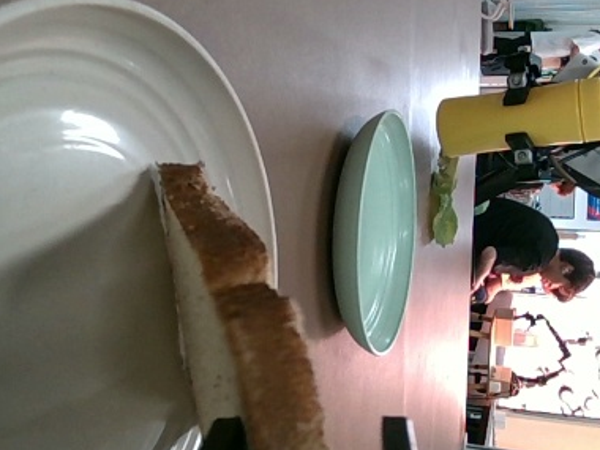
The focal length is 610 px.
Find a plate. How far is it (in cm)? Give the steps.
Pixel: (376, 201)
Edges: (375, 117), (375, 352)
Size in pixels = 352 − 117 = 235 px
Physical size ≈ 19.3 cm
Depth = focal length × physical size / size in pixels = 610 × 19.3 / 235 = 50.1 cm
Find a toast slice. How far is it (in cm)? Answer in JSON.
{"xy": [243, 346], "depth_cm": 14.2}
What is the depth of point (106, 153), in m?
0.20
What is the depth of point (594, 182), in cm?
65.6
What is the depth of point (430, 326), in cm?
91.4
